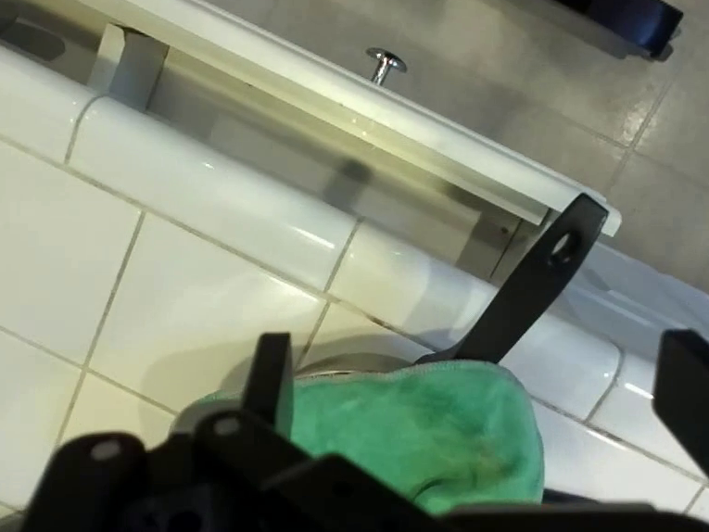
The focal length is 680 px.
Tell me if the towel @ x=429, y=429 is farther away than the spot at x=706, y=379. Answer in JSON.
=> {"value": true}
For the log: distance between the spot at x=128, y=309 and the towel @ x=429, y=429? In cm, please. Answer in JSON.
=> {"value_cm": 18.7}
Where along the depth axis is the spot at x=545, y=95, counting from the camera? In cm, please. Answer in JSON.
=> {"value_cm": 123.4}
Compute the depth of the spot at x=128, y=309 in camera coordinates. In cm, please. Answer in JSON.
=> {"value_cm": 39.0}
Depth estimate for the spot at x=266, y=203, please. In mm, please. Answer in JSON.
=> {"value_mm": 364}
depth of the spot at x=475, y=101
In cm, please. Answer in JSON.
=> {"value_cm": 125.1}
